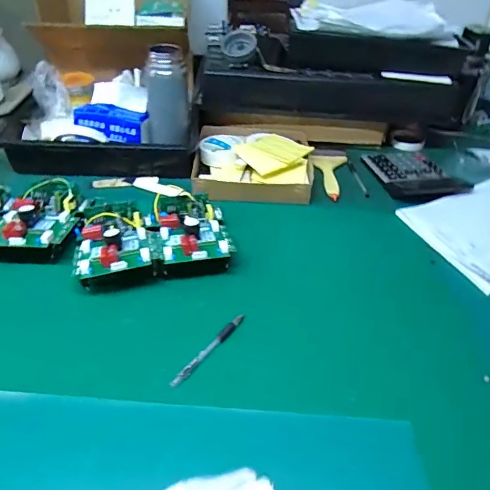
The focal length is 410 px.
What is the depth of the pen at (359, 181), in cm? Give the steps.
Edge pixels: (347, 161), (368, 198)
Real size across the view ≈ 8.4 cm
Size in the image = √((368 − 347)² + (198 − 161)²) = 43 px
Distance = focal length × real size ÷ size in the image = 410 × 8.4 ÷ 43 = 80.1 cm
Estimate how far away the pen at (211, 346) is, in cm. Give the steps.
Edge pixels: (244, 315), (172, 387)
Real size across the view ≈ 12.4 cm
Size in the image = √((244 − 172)² + (387 − 315)²) = 102 px
Distance = focal length × real size ÷ size in the image = 410 × 12.4 ÷ 102 = 49.8 cm
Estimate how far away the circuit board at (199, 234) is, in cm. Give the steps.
Edge pixels: (155, 244), (233, 245)
Real size across the view ≈ 12.0 cm
Size in the image = √((233 − 155)² + (245 − 244)²) = 78 px
Distance = focal length × real size ÷ size in the image = 410 × 12.0 ÷ 78 = 63.1 cm
